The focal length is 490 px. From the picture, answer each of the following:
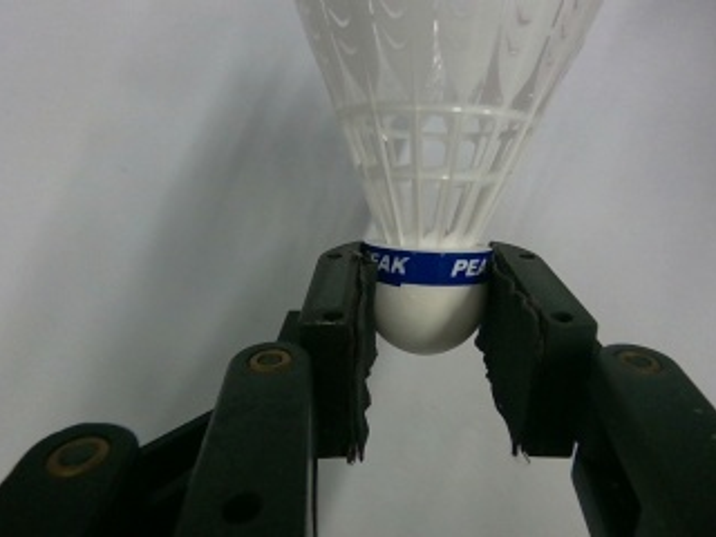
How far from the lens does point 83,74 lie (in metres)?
0.163

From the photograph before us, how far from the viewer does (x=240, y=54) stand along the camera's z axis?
0.538 ft

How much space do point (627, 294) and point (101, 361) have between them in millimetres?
176

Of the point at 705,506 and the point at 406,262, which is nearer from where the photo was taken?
the point at 705,506

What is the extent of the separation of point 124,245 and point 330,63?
0.382 feet

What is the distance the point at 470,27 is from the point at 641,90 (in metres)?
0.137

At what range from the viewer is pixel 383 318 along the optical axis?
0.284ft

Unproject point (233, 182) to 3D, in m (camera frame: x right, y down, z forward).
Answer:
(-0.041, -0.028, 0.162)

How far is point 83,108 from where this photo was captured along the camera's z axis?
0.163 metres

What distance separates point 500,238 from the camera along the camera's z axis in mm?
162

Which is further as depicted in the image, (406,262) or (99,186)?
(99,186)

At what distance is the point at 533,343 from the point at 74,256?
0.485 ft

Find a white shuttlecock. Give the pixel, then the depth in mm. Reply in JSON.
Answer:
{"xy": [432, 168], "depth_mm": 71}

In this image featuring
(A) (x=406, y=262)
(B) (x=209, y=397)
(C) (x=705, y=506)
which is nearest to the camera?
(C) (x=705, y=506)

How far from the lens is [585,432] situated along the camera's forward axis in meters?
0.072

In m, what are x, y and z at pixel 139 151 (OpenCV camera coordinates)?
(-0.071, -0.039, 0.162)

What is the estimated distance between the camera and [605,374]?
0.217 ft

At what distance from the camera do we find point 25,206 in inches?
6.34
